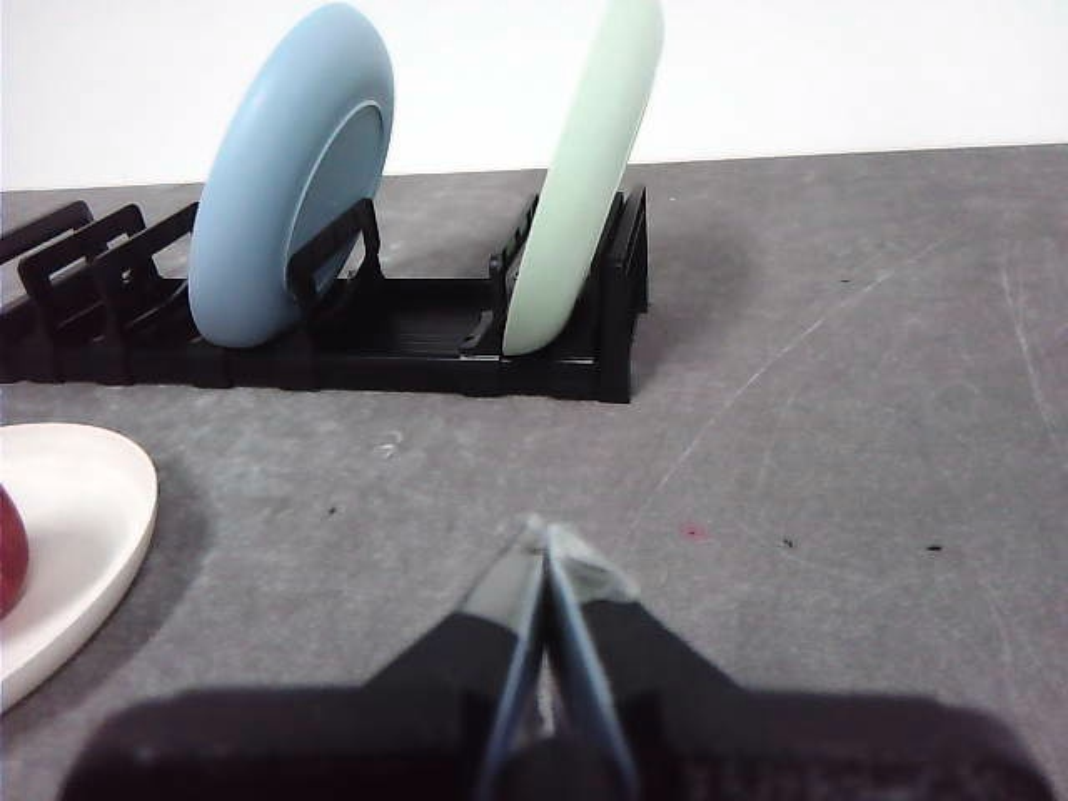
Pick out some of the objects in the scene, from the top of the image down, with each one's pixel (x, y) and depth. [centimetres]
- blue plate: [307, 141], 35.5 cm
- white plate: [588, 166], 30.1 cm
- black dish rack: [95, 304], 50.0 cm
- white plate: [84, 496], 35.0 cm
- red apple: [14, 543], 29.2 cm

